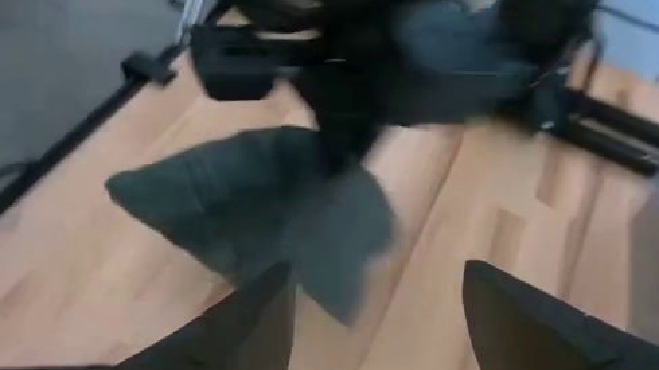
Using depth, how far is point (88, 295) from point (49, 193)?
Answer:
Around 11.1 cm
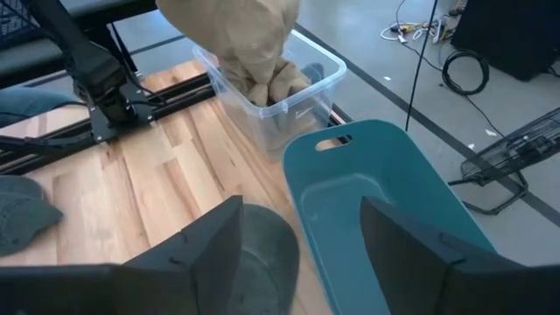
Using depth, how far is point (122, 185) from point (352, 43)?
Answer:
Around 228.2 cm
